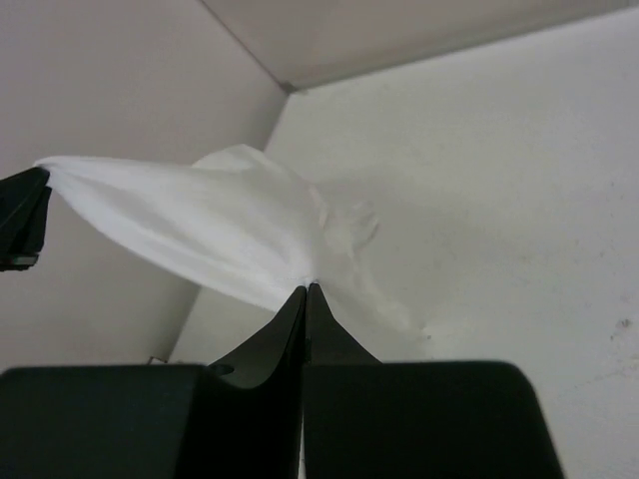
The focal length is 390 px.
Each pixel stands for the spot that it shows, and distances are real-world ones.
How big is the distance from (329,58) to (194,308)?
1.999 feet

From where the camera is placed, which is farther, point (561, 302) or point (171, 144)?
point (171, 144)

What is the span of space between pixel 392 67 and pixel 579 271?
52.6 centimetres

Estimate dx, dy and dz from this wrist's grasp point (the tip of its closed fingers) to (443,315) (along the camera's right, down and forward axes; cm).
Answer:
(15.8, 7.2, 34.0)

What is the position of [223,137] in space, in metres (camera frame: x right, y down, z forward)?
(-0.232, -0.250, 0.927)

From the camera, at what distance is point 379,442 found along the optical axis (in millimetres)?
30

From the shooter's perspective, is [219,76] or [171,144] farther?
[219,76]

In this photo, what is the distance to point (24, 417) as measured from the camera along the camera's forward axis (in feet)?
0.10

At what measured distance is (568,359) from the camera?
39.0cm

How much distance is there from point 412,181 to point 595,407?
0.37 meters

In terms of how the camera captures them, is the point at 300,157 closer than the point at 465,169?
No

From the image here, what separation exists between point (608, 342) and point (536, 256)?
113 mm

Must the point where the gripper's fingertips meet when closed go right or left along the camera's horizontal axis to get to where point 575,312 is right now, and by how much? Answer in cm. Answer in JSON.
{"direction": "right", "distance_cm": 26.9}

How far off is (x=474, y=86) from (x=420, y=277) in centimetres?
32.4

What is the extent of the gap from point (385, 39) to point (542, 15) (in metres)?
0.27

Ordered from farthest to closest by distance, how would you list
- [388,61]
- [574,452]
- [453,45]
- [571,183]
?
1. [388,61]
2. [453,45]
3. [571,183]
4. [574,452]

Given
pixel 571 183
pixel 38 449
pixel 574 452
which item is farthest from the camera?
pixel 571 183

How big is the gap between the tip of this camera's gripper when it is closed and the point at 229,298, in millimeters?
646

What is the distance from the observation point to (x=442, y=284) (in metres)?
0.51

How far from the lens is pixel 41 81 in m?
0.65

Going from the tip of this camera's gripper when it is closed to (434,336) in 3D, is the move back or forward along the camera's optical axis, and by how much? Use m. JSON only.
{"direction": "forward", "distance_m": 0.334}

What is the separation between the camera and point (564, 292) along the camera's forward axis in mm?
417

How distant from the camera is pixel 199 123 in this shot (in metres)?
0.88

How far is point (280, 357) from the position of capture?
83 mm

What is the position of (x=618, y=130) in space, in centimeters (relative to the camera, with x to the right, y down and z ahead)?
(34.7, -13.2, 45.3)

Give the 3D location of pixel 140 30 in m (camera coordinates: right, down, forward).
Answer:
(-0.356, -0.419, 0.765)

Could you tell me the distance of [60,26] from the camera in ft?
2.19
